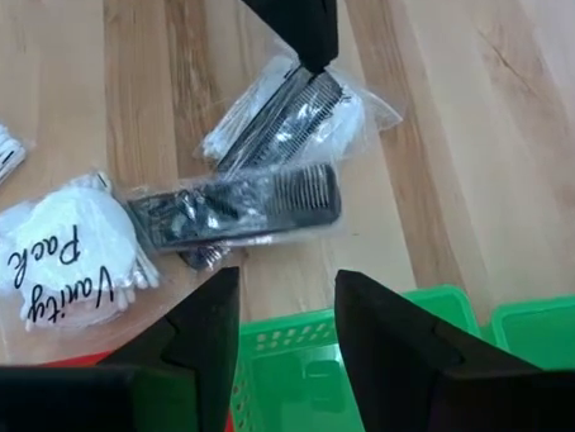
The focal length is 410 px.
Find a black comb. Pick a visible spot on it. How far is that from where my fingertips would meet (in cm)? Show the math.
Where the fingertips would meet: at (289, 282), depth ≈ 10.9 cm
Black comb: at (283, 202), depth ≈ 21.1 cm
Forward = object depth − fingertip depth = 21.1 − 10.9 = 10.2 cm
Right of the fingertips ≈ 0.7 cm
Down from the fingertips ≈ -2.4 cm
Distance = √(forward² + right² + down²) = √(10.2² + 0.7² + (-2.4)²) = 10.5 cm
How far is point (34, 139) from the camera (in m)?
0.261
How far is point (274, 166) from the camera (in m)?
0.233
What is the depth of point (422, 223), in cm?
25.0
